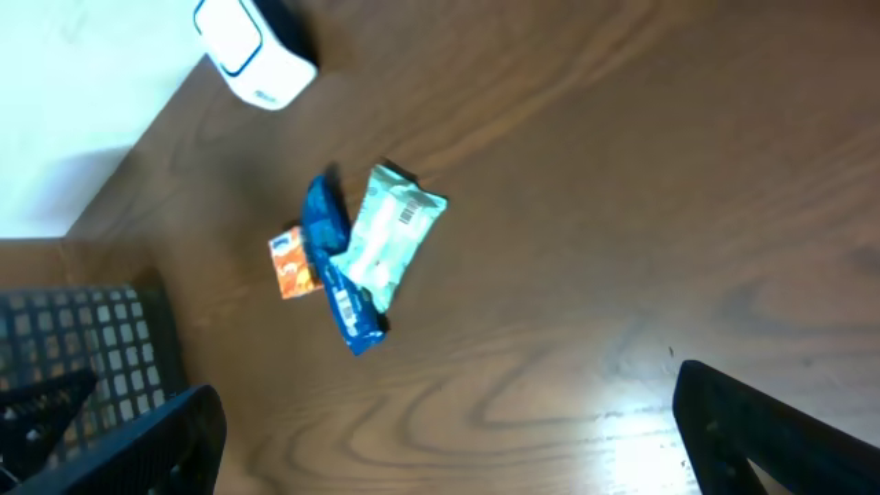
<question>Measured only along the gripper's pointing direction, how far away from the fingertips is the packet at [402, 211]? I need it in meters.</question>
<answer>0.321 meters</answer>
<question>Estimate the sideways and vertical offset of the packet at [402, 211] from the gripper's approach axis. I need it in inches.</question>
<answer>Left by 1.3 inches, down by 2.9 inches</answer>
